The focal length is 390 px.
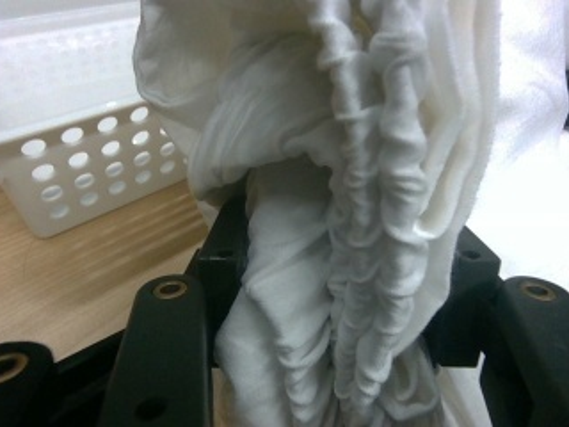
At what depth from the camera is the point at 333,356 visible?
7.8cm

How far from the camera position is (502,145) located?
0.114 meters

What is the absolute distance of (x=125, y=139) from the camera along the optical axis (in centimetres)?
18.4

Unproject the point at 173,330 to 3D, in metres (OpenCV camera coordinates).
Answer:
(-0.018, 0.019, 0.062)

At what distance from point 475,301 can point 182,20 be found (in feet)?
0.289

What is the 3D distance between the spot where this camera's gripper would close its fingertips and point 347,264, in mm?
39

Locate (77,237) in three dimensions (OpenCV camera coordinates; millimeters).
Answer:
(-112, 13, 212)

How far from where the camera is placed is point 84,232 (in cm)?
21.5

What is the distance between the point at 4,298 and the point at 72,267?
3.1 cm

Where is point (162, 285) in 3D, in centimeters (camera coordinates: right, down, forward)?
(-2.3, 1.4, 7.4)

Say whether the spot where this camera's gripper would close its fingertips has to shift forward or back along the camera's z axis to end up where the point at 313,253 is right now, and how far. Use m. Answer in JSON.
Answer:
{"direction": "back", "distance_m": 0.034}

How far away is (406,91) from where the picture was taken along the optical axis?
0.058 m

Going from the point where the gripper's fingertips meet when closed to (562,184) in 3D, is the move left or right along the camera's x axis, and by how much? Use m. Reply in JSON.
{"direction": "right", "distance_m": 0.083}

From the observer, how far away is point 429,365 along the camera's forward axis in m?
0.075

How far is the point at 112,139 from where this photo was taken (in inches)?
7.05

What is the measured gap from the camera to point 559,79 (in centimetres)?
12.7

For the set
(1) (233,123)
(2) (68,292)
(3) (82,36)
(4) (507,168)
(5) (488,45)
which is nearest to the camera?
(5) (488,45)

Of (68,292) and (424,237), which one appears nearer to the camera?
(424,237)

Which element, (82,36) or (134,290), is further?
(82,36)

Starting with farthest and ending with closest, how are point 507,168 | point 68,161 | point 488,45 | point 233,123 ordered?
1. point 68,161
2. point 507,168
3. point 233,123
4. point 488,45

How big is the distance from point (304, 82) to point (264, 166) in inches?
0.85

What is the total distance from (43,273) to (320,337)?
0.578 ft

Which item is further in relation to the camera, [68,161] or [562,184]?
[68,161]

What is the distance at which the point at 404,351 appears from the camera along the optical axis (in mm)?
75

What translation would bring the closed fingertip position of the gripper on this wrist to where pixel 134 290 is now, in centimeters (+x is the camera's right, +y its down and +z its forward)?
(-9.1, 3.3, 8.9)

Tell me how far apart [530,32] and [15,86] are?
11.61 inches
